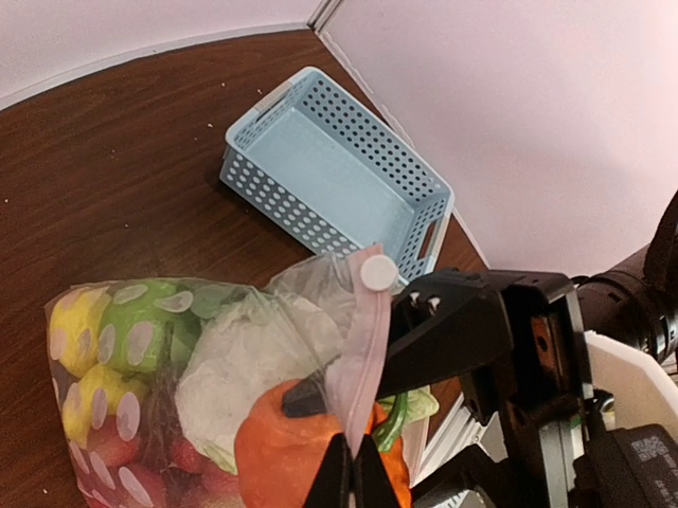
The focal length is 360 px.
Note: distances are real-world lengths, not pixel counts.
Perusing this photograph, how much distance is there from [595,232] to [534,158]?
0.177m

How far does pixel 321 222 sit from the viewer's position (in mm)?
393

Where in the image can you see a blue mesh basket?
[328,169]

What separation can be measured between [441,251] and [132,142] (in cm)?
50.2

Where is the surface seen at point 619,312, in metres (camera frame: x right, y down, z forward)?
(0.110, 0.019, 0.116)

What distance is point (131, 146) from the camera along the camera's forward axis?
36.4 cm

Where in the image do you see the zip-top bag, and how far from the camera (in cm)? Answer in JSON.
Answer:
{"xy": [127, 331], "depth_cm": 21.6}

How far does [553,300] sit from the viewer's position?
97mm

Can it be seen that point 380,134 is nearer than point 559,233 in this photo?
Yes

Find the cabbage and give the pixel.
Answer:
(242, 362)

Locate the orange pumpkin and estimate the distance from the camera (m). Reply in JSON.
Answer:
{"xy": [278, 450], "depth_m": 0.112}

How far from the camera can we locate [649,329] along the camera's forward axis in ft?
0.357

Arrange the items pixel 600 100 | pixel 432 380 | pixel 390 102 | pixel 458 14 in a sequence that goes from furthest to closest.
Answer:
pixel 390 102, pixel 458 14, pixel 600 100, pixel 432 380

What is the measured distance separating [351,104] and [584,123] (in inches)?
14.98

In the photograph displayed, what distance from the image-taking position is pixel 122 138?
0.359 meters

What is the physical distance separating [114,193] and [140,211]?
0.039m

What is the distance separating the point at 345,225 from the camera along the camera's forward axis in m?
0.501

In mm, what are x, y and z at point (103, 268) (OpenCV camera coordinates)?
(-257, 3, 313)

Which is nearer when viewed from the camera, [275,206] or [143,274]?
[143,274]

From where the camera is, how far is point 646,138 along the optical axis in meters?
0.402

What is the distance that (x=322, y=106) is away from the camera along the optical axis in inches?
19.75
